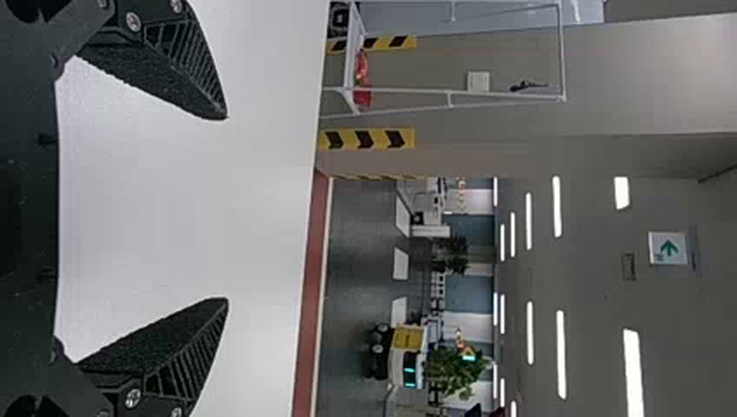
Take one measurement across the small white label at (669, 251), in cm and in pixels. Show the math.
Physical span ≈ 20.9 cm
Opposite edges: (669, 233), (669, 263)
Span in pixels = 263 - 233 = 30 px
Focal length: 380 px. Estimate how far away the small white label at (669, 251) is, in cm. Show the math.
Depth = focal length × physical span / span in pixels = 380 × 20.9 / 30 = 264.7 cm
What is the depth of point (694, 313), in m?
2.62
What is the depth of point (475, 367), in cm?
869.1
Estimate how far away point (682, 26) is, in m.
2.03
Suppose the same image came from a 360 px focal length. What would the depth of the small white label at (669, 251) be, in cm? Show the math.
Depth = focal length × physical span / span in pixels = 360 × 20.9 / 30 = 250.8 cm
